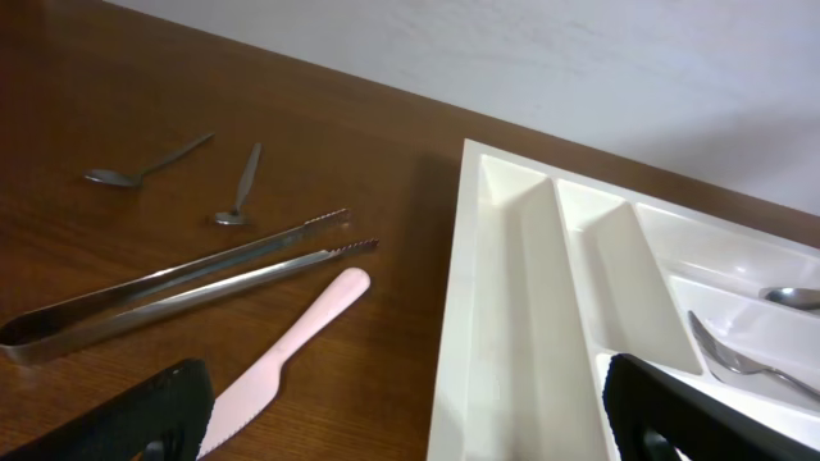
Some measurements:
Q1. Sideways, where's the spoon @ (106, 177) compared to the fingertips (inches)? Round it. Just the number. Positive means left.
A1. 9

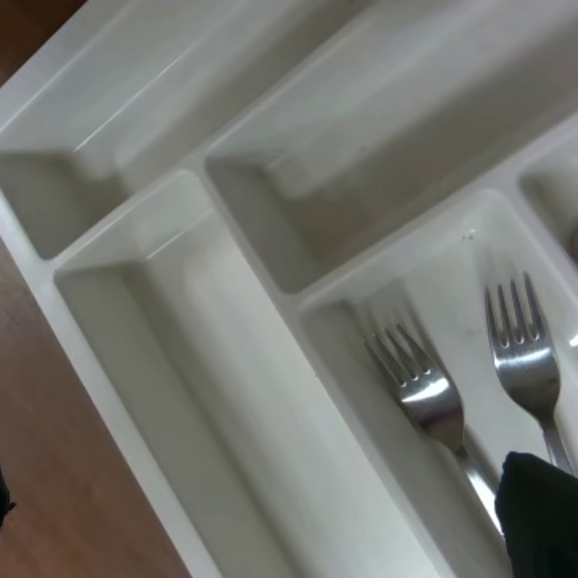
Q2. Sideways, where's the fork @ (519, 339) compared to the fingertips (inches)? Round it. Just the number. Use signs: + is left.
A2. -5

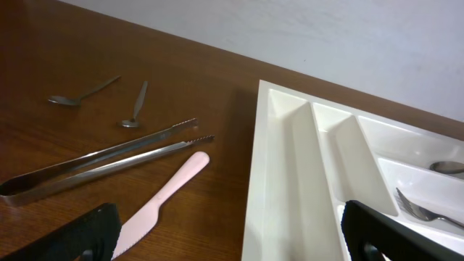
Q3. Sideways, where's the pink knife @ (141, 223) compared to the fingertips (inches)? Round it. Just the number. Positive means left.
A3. 3

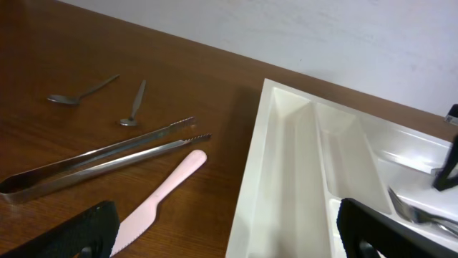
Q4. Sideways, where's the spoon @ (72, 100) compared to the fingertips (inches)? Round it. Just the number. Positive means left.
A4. 9

